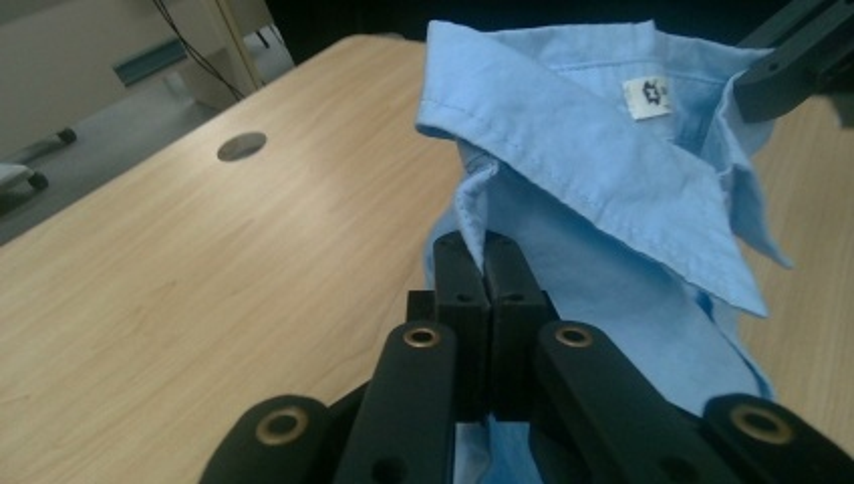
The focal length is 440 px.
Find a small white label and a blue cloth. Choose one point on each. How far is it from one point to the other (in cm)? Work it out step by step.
Small white label: pixel (645, 89), depth ≈ 14.9 cm
Blue cloth: pixel (621, 194), depth ≈ 11.0 cm
Offset across the image ≈ 4.8 cm
Depth offset = 14.9 - 11.0 = 3.9 cm
Total distance = √(offset across the image² + depth offset²) = √(4.8² + 3.9²) = 6.2 cm
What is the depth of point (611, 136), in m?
0.115
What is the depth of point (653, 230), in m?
0.110
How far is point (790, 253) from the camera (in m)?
0.243
